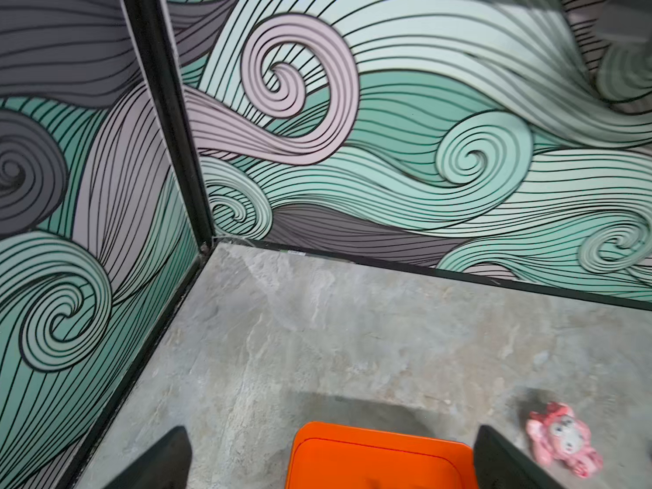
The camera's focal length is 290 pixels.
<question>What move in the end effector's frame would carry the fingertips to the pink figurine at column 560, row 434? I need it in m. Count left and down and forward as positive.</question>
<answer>[-0.253, 0.207, 0.148]</answer>
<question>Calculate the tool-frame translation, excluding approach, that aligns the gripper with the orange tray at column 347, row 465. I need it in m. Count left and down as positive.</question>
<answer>[-0.020, 0.230]</answer>
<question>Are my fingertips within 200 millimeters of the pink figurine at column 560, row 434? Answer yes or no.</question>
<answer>no</answer>
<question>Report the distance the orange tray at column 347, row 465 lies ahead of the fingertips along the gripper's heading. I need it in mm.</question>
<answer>133</answer>
